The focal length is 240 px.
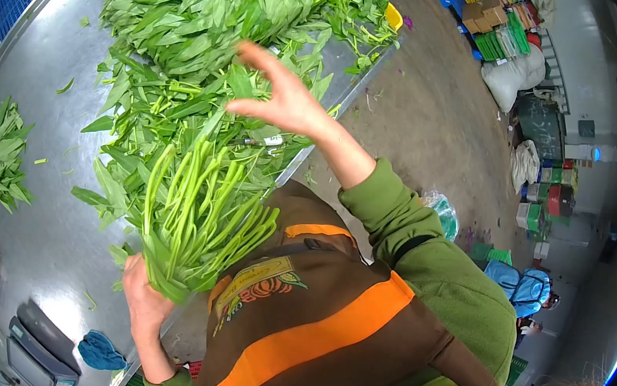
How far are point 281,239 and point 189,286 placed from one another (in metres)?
0.177

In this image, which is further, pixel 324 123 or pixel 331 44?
pixel 331 44

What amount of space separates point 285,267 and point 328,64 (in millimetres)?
584

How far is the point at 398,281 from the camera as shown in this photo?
20.2 cm

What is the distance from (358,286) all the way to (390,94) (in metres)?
1.751

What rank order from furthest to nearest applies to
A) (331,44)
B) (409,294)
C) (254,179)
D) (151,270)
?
1. (331,44)
2. (254,179)
3. (151,270)
4. (409,294)

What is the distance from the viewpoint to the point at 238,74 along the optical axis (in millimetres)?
465

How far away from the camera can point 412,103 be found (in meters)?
1.744

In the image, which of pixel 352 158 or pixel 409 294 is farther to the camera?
pixel 352 158

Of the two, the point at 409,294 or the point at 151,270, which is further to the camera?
the point at 151,270

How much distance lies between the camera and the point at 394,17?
3.137 feet

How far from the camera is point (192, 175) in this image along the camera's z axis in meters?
0.266

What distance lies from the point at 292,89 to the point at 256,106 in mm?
49

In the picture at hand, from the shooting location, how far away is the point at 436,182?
1.948 meters

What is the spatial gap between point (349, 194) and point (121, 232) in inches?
20.77

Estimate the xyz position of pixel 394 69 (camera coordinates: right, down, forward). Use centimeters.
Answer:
(70.1, -97.5, 164.2)

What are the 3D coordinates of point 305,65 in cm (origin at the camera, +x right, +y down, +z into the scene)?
(-0.6, -33.7, 57.2)

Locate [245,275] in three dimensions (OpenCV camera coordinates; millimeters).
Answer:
(-71, 96, 260)

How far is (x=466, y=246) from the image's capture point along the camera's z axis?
2333 millimetres

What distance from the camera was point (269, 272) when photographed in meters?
0.248

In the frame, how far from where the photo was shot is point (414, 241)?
0.308 metres

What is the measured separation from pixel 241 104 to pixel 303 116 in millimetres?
82

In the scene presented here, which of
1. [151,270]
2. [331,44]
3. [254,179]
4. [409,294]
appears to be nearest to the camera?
[409,294]
